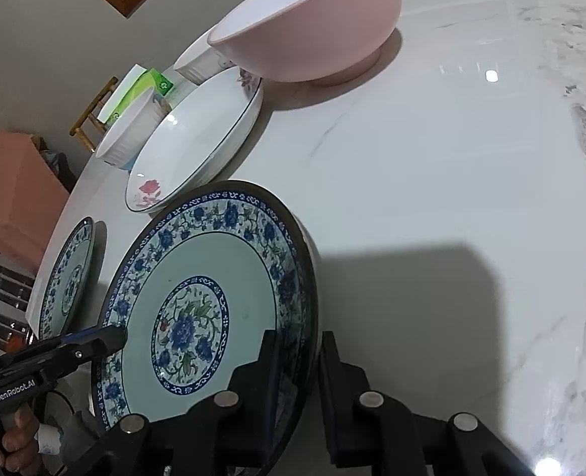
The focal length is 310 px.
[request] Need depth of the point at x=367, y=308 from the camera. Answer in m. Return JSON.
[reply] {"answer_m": 0.125}
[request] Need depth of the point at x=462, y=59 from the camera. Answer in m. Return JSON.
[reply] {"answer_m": 0.161}
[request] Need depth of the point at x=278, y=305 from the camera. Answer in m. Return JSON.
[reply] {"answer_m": 0.137}
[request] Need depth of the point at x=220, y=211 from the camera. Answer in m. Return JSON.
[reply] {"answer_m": 0.183}
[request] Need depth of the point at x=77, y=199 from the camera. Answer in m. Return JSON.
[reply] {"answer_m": 0.576}
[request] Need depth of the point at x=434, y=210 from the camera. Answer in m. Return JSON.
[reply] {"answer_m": 0.129}
